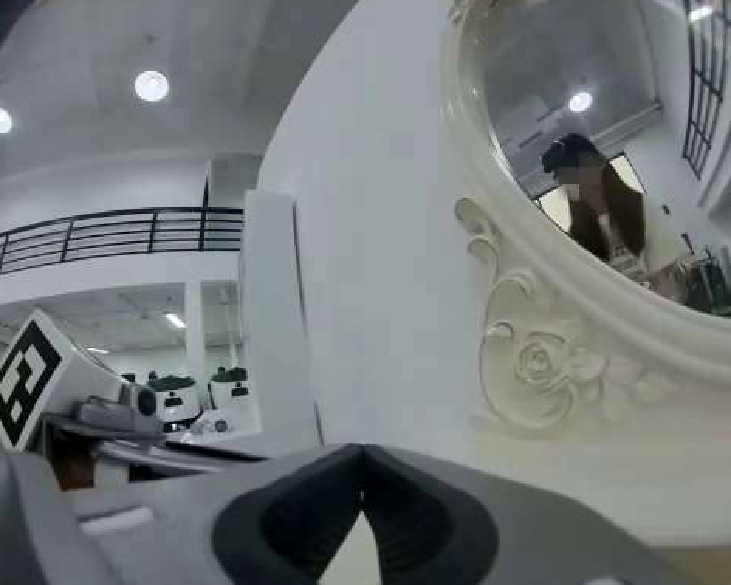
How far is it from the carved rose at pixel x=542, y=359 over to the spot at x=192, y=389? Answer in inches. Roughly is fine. 99 inches
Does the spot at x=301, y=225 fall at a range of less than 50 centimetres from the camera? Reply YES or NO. NO.
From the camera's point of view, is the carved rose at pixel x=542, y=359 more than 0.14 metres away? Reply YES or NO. YES.
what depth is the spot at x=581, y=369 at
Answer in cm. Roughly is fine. The spot at x=581, y=369 sits about 18 centimetres away.
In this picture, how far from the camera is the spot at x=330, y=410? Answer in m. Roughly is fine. Roughly 0.78 metres.
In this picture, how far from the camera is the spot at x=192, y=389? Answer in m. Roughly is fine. Its depth is about 1.75 metres.
